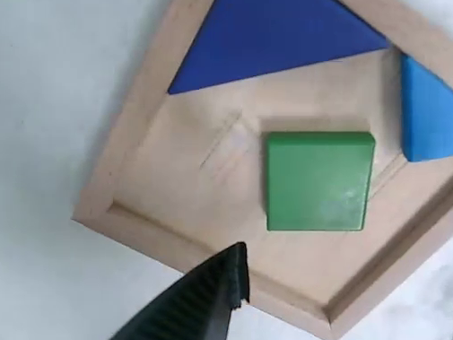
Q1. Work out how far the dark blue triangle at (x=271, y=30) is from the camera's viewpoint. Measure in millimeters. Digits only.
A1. 119

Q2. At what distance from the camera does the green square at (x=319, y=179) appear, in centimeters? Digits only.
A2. 14.3

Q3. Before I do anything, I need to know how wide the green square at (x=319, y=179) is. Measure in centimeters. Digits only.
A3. 3.7

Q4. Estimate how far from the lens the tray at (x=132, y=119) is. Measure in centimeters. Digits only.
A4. 13.6

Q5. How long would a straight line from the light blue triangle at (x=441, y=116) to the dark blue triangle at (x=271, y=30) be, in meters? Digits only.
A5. 0.060

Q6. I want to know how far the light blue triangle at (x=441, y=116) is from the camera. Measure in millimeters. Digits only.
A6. 129

